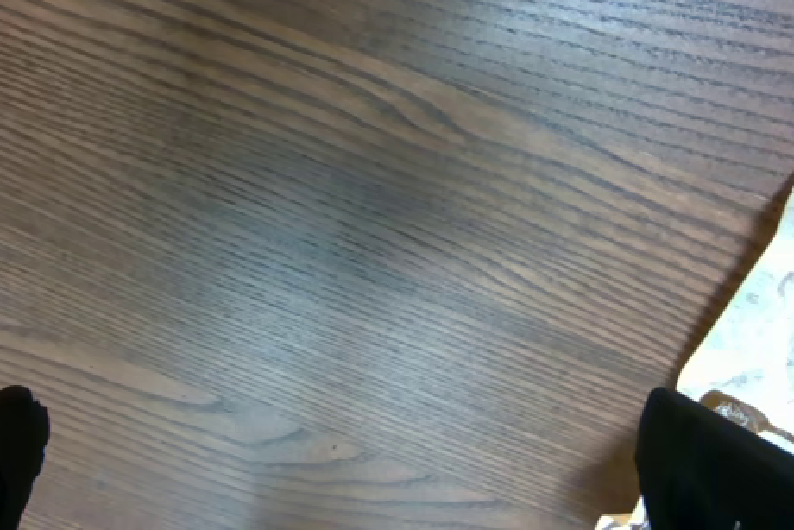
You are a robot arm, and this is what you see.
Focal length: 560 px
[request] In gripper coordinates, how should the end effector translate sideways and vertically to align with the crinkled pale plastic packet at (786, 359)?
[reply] The gripper should go 15.8cm to the right and 5.5cm down.
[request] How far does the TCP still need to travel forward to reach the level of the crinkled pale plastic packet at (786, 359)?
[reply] 8.1cm more.
